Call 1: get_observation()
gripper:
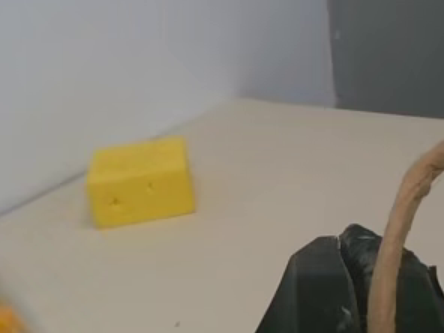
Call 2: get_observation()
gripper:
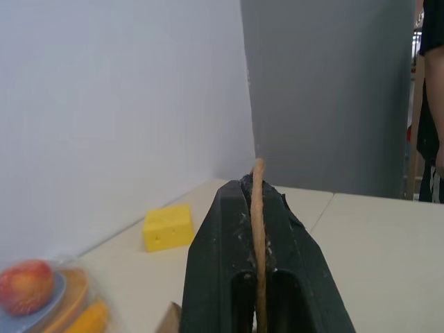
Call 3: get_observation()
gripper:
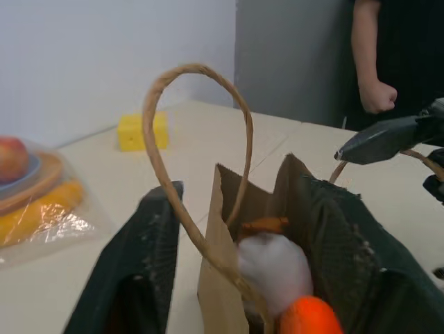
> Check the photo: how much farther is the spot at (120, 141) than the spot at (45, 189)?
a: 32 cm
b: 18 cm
b
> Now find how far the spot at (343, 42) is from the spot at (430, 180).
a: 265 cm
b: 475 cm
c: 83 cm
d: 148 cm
c
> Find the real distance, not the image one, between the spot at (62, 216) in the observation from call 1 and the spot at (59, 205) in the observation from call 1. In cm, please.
3 cm
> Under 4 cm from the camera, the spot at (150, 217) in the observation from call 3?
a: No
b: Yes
a
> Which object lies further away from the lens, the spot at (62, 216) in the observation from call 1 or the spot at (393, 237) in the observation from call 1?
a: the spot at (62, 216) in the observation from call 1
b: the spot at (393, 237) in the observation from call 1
a
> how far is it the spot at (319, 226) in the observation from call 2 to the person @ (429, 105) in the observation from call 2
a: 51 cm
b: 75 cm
a
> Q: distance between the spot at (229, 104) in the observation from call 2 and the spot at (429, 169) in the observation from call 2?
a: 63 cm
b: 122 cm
a
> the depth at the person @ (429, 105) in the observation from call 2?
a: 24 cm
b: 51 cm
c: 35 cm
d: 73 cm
d
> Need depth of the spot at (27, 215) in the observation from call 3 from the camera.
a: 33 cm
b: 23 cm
a
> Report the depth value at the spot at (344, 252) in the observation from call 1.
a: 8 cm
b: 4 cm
a
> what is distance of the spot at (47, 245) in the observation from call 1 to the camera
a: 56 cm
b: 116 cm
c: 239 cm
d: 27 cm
a
